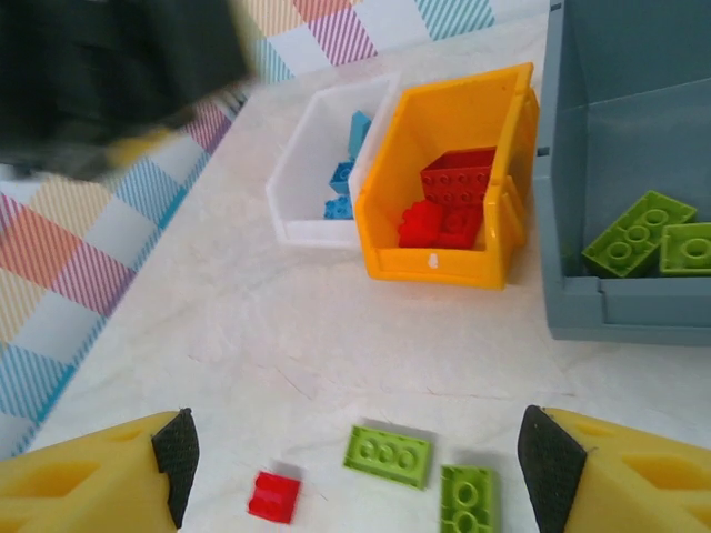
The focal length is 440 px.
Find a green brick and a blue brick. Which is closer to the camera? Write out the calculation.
Green brick: at (396, 458), depth: about 30.8 cm
Blue brick: at (359, 122), depth: about 48.3 cm
Compare the depths: 30.8 < 48.3
Closer to the camera: green brick
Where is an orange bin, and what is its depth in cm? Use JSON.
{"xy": [487, 110], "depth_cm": 38.8}
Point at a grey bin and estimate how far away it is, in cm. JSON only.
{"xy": [626, 124], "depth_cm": 35.8}
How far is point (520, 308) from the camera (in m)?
0.328
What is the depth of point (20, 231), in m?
0.605
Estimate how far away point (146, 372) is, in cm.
53.3
